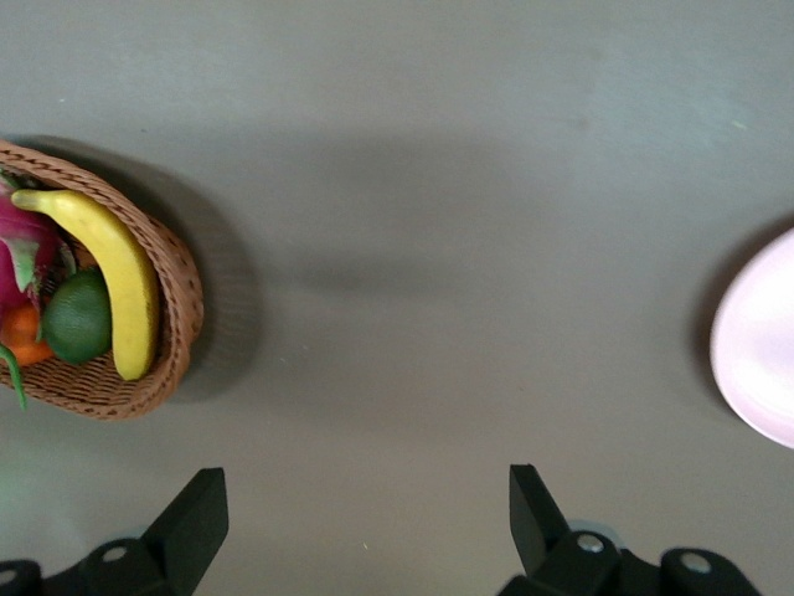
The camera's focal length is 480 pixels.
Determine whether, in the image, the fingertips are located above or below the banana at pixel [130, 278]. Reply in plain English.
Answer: The fingertips appear below the banana at pixel [130, 278] in the image.
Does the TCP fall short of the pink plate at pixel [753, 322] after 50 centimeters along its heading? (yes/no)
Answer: No.
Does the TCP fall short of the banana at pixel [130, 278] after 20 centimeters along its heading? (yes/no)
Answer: Yes.
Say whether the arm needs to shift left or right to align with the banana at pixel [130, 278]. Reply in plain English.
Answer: The lateral correction needed for the banana at pixel [130, 278] is to the left.
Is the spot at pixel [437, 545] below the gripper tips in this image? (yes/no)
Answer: Yes.
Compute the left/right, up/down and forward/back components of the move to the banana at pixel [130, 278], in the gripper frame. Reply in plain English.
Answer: Using the gripper's own axes, the move from the fingertips to the banana at pixel [130, 278] is 8.8 inches left, 1.9 inches up and 10.5 inches forward.
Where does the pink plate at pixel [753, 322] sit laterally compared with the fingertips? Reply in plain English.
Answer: I need to move sideways to line up with the pink plate at pixel [753, 322], and the move is 11.1 inches right.
